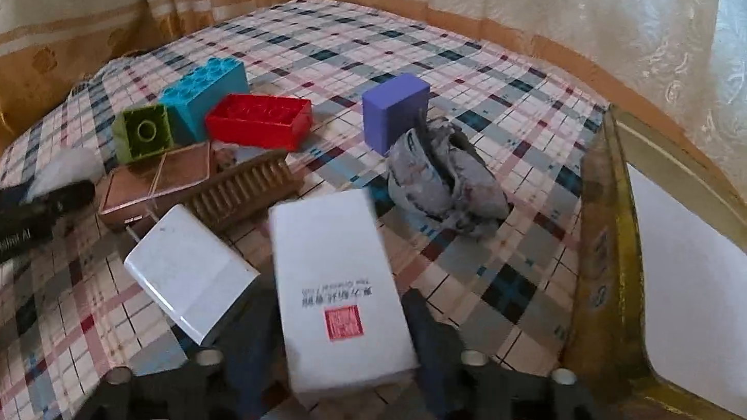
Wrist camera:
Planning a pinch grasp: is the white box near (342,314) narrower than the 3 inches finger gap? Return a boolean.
True
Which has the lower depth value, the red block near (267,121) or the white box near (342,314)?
The white box
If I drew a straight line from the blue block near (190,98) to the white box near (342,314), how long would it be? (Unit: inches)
6.3 inches
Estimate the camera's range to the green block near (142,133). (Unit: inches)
6.4 inches
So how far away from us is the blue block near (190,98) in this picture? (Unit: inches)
6.8 inches
